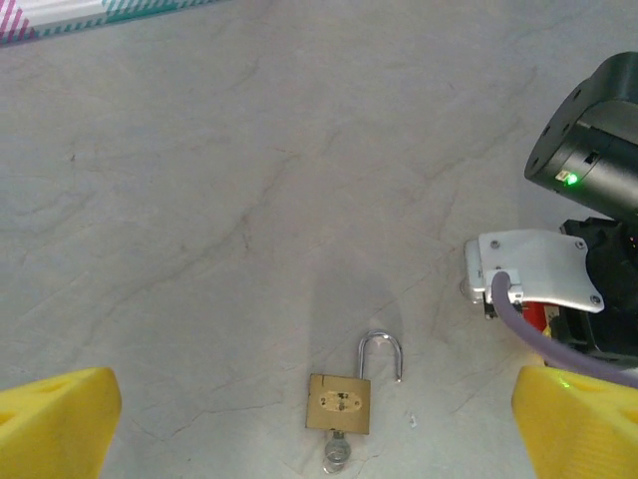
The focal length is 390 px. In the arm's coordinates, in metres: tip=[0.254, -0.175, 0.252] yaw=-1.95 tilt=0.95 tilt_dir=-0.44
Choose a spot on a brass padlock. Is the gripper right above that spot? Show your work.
Brass padlock: at (341, 402)
Where the gripper would land: (292, 431)
Offset right in the picture ≈ 0.037 m
Offset up in the picture ≈ 0.019 m
Picture right, in the arm's axes = (cos(yaw), sin(yaw)) = (cos(-1.95), sin(-1.95)) = (-0.370, -0.929)
Picture up, in the arm's axes = (-sin(yaw), cos(yaw)) = (0.929, -0.370)
Move = offset right * picture right + offset up * picture up = 0.037 * (-0.370, -0.929) + 0.019 * (0.929, -0.370) = (0.004, -0.041) m
Target = tip + move = (0.254, -0.175) + (0.004, -0.041) = (0.258, -0.216) m
Distance to move = sqrt(0.004^2 + (-0.041)^2) = 0.041 m
Lined up (within 0.02 m)? 0.041 >= 0.02, so no
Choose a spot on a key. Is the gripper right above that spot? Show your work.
Key: at (334, 458)
Where the gripper would land: (292, 431)
Offset right in the picture ≈ 0.032 m
Offset up in the picture ≈ -0.018 m
Picture right, in the arm's axes = (cos(yaw), sin(yaw)) = (cos(-1.95), sin(-1.95)) = (-0.370, -0.929)
Picture up, in the arm's axes = (-sin(yaw), cos(yaw)) = (0.929, -0.370)
Move = offset right * picture right + offset up * picture up = 0.032 * (-0.370, -0.929) + (-0.018) * (0.929, -0.370) = (-0.029, -0.023) m
Target = tip + move = (0.254, -0.175) + (-0.029, -0.023) = (0.225, -0.198) m
Distance to move = sqrt((-0.029)^2 + (-0.023)^2) = 0.037 m
Lined up (within 0.02 m)? 0.037 >= 0.02, so no
